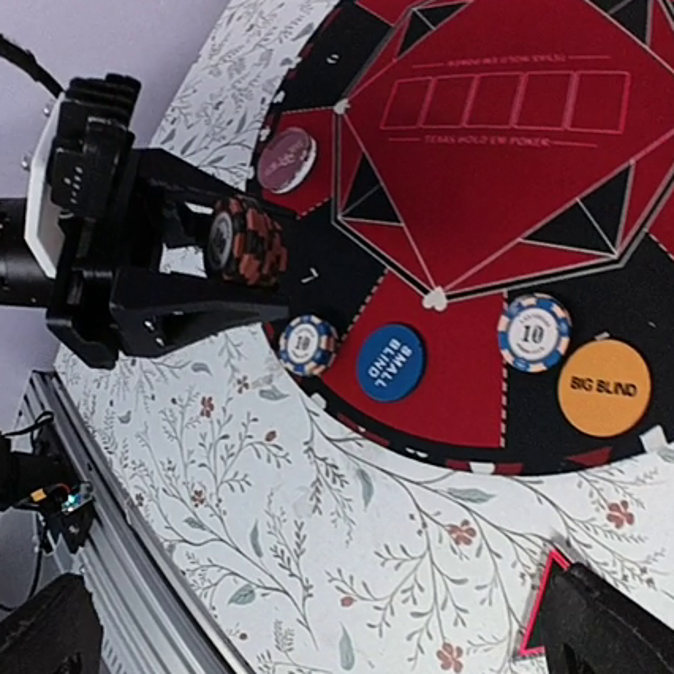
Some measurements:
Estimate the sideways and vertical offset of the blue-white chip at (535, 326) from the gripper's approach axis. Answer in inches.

right by 4.5, then down by 1.0

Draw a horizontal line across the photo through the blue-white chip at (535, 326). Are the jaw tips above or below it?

below

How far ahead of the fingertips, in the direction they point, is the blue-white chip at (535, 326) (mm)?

181

